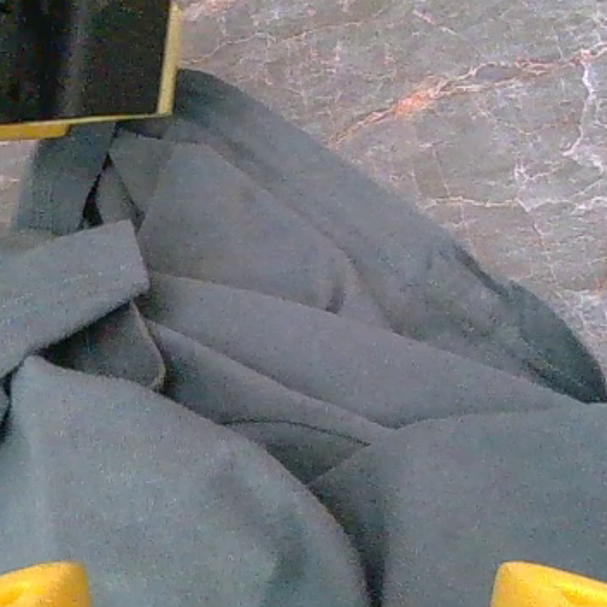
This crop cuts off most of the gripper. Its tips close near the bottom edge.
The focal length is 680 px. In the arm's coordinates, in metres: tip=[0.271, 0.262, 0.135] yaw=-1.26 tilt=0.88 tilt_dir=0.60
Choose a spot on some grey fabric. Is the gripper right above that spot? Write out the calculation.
Grey fabric: at (252, 397)
Where the gripper would land: (383, 600)
Offset right in the image ≈ -0.040 m
Offset up in the image ≈ 0.056 m
Image right, in the arm's axes = (cos(yaw), sin(yaw)) = (cos(-1.26), sin(-1.26)) = (0.306, -0.952)
Image up, in the arm's axes = (-sin(yaw), cos(yaw)) = (0.952, 0.306)
Move = offset right × image right + offset up × image up = -0.040 × (0.306, -0.952) + 0.056 × (0.952, 0.306) = (0.041, 0.055) m
Target = tip + move = (0.271, 0.262) + (0.041, 0.055) = (0.312, 0.317) m
Length of the move = √(0.041² + 0.055²) = 0.069 m
Lined up (within 0.02 m)? 0.069 ≥ 0.02, so no
